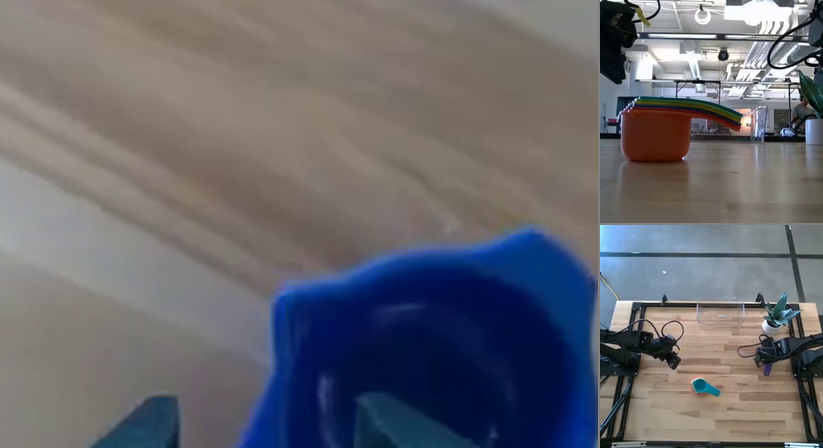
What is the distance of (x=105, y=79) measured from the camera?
15.3 cm

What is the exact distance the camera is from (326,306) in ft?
0.44

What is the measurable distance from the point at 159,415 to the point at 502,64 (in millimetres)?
101

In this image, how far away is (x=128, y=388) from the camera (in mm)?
153

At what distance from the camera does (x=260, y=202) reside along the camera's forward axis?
15.6 centimetres

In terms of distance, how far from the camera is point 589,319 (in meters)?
0.14

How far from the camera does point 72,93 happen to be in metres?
0.15

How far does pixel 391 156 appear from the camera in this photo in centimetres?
16.0

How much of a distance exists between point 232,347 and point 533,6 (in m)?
0.09

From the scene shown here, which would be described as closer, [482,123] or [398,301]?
[398,301]

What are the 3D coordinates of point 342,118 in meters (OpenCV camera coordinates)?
(0.008, -0.019, 0.159)

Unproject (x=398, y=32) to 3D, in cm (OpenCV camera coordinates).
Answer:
(1.8, -3.5, 16.0)

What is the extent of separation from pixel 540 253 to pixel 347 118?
0.04m

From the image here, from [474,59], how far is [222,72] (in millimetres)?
47

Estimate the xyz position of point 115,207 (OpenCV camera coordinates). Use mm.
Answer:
(-34, -3, 153)

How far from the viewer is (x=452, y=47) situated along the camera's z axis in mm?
162

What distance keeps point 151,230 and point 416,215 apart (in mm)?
50

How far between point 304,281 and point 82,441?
5.2 cm

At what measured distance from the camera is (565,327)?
14.1cm

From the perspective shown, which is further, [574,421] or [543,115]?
[543,115]
